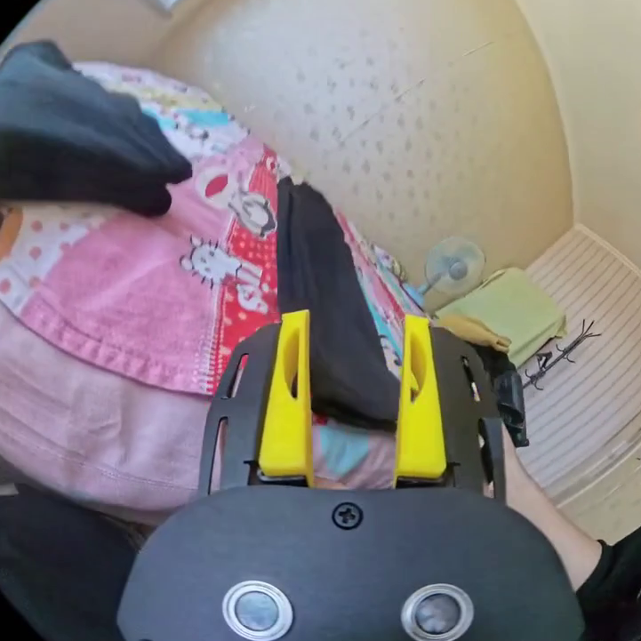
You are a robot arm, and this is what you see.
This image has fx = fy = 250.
Looking through the camera, the spot at pixel (190, 137) is about 43.5 cm away.
Along the camera's viewing axis, the spot at pixel (344, 125) is 105.9 cm out.
Relative to the camera, the spot at pixel (231, 457) sits at a depth of 6.7 cm.
The spot at pixel (315, 162) appears at a camera distance of 118.1 cm.
The Euclidean distance from the spot at pixel (344, 125) to the spot at pixel (430, 113) measures 49.7 cm.
A straight line from the spot at pixel (522, 148) to the spot at pixel (190, 137) would be 194.5 cm long.
